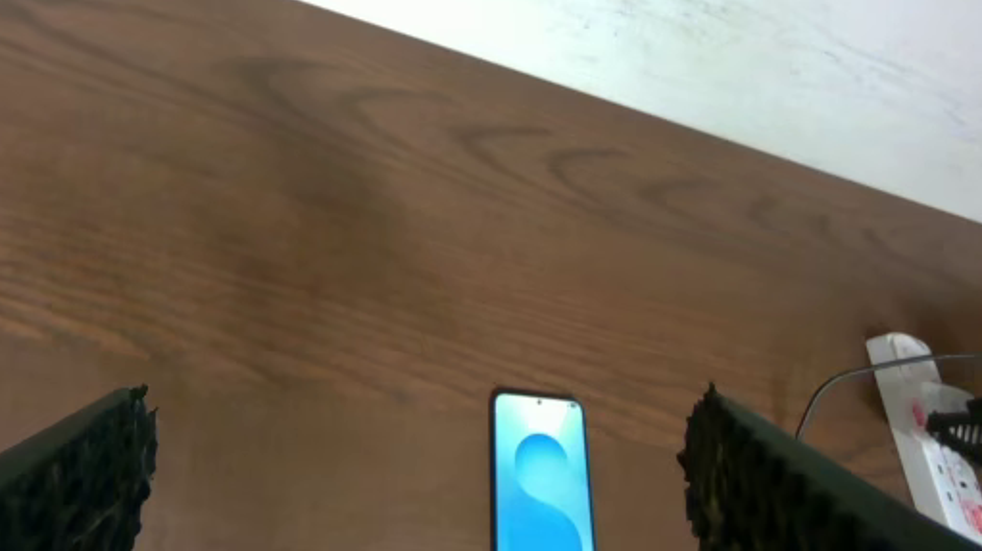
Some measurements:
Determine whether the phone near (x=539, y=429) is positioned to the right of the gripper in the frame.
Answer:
yes
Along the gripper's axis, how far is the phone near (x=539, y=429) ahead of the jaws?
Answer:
10.5in
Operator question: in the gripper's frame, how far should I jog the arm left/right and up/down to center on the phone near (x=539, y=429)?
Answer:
right 3.2in / down 10.8in
